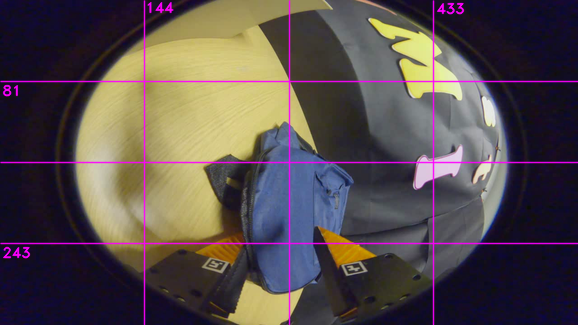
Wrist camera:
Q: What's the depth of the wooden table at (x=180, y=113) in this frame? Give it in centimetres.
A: 11.6 cm.
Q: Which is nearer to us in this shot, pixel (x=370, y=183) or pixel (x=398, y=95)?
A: Pixel (x=398, y=95).
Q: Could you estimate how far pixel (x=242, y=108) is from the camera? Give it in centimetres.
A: 20.5 cm.
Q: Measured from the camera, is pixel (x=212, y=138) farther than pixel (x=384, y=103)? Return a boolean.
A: False
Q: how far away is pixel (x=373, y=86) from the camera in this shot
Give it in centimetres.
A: 29.4 cm.
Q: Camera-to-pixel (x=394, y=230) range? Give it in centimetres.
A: 65.7 cm.
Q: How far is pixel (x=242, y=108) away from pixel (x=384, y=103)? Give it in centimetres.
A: 39.8 cm.
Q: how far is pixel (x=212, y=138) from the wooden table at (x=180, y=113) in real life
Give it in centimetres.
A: 5.6 cm.
